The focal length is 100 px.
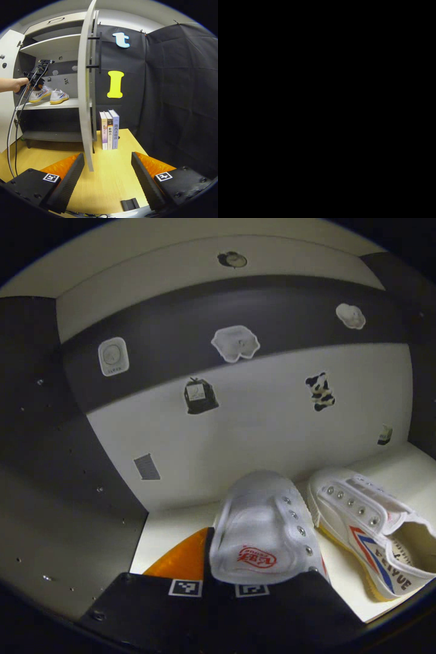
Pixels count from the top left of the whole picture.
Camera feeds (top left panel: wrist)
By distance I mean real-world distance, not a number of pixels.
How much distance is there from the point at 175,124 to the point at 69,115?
35.00 inches

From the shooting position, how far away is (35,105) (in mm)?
406

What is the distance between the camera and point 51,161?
39.0 cm

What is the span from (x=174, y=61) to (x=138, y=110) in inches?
28.67

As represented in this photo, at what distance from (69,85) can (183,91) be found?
0.880m

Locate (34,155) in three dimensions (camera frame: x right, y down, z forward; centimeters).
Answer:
(-45.9, 32.2, 40.0)

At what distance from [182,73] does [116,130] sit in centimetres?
70.8

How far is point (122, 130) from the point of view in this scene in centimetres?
85.4

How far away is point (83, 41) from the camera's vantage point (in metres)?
0.154

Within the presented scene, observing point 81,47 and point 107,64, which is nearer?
point 81,47

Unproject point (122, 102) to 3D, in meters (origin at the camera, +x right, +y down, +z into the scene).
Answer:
(0.135, -0.076, 0.981)

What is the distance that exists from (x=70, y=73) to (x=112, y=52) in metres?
0.495

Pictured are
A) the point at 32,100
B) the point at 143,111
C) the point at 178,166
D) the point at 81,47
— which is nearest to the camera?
the point at 81,47

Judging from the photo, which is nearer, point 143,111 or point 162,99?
point 162,99

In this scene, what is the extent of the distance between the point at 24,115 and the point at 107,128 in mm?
579

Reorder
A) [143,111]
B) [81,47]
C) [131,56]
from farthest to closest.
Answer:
[143,111]
[131,56]
[81,47]

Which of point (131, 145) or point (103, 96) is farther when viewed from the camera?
point (103, 96)

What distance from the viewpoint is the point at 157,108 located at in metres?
0.883

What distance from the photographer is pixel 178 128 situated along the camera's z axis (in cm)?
63.5

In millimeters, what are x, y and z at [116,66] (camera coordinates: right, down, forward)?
(71, -461, 857)

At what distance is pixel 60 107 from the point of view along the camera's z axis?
1.353 ft

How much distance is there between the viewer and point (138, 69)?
94.4 cm

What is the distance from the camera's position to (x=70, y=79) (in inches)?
25.53
